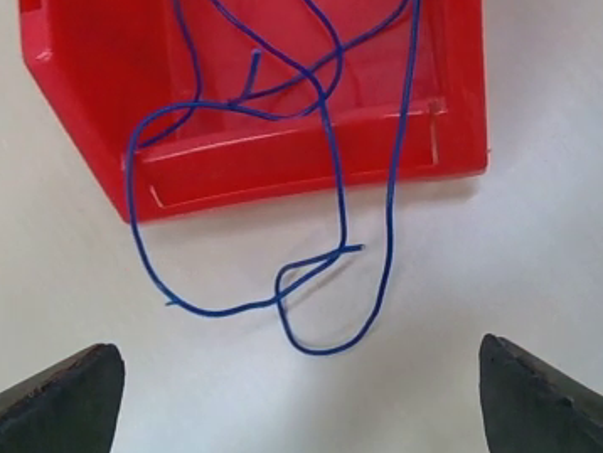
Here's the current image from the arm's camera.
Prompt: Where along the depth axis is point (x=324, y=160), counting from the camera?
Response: 20.8 cm from the camera.

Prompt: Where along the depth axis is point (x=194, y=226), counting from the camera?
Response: 25.5 cm from the camera.

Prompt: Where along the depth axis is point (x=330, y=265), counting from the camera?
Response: 24.3 cm from the camera.

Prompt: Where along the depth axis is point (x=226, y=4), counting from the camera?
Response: 26.0 cm from the camera.

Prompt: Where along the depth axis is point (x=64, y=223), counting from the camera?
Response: 26.6 cm from the camera.

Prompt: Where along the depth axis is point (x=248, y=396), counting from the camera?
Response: 24.3 cm from the camera.

